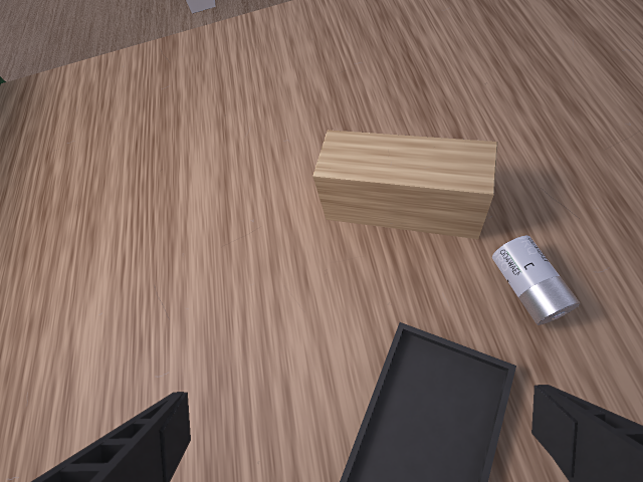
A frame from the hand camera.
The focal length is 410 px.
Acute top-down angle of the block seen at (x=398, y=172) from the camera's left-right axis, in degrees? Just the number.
14
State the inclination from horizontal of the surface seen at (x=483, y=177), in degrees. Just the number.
0
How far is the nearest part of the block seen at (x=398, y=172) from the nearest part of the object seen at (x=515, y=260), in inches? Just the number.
0.9
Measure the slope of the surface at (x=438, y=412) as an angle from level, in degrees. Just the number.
0
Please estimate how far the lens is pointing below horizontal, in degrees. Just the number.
60
